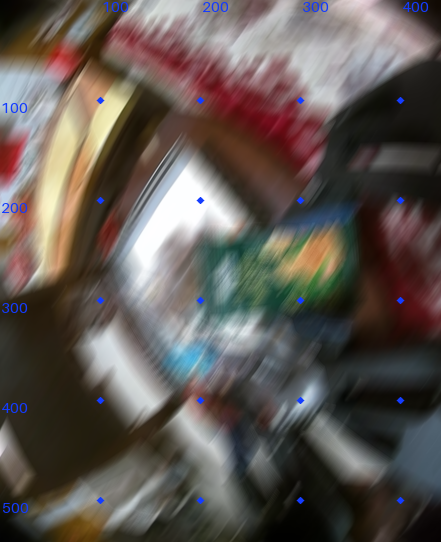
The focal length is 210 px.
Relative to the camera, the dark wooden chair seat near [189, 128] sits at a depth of 22 centimetres.
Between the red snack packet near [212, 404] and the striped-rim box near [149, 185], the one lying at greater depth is the striped-rim box.
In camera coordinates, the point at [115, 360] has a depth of 141 centimetres.
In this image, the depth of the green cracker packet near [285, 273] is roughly 11 centimetres.
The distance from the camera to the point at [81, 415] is 22 centimetres.
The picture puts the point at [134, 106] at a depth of 29 centimetres.
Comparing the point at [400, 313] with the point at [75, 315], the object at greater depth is the point at [75, 315].
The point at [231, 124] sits 19 centimetres from the camera.
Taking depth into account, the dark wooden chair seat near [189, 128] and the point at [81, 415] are 45 centimetres apart.
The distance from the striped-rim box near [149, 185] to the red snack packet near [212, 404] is 24 centimetres.
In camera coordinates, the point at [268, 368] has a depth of 20 centimetres.
